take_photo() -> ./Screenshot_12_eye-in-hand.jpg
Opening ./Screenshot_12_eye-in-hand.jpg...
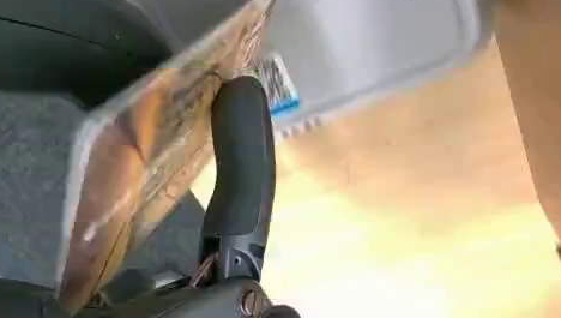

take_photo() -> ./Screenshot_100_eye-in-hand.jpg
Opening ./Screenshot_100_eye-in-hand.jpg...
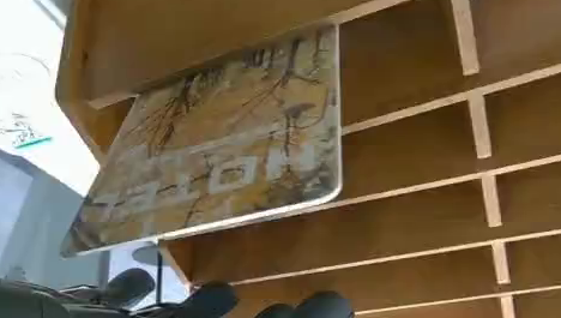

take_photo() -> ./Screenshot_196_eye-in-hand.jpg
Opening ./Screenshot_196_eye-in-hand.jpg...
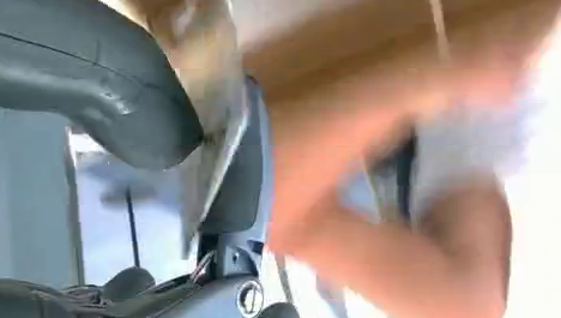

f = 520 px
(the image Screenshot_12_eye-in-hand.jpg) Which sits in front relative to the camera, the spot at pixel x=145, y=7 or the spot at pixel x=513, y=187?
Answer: The spot at pixel x=145, y=7
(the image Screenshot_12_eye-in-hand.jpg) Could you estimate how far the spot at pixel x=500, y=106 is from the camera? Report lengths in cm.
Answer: 19.1 cm
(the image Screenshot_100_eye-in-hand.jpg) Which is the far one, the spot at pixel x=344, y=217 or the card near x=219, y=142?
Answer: The spot at pixel x=344, y=217
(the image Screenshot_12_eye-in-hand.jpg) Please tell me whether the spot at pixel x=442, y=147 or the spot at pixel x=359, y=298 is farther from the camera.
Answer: The spot at pixel x=359, y=298
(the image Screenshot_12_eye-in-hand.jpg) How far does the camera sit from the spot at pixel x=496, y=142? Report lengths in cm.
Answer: 20.1 cm
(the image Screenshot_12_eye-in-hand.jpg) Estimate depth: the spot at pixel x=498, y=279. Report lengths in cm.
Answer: 24.6 cm
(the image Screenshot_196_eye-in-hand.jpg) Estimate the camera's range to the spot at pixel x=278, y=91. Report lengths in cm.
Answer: 23.5 cm
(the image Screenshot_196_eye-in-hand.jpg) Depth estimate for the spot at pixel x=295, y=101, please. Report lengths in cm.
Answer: 23.1 cm
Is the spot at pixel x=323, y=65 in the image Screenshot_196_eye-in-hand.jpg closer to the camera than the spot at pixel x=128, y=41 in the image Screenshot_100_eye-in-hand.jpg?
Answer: No
